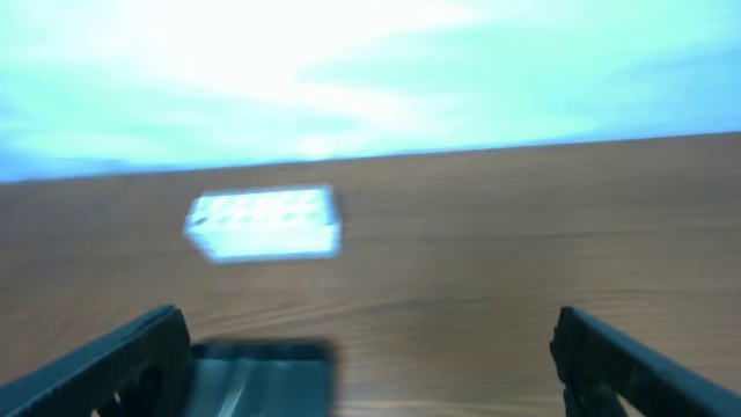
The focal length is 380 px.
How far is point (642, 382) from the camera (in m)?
0.065
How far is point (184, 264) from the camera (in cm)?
55.7
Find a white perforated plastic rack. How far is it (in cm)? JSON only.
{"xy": [271, 224], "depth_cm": 47.8}
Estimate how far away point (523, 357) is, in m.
0.441
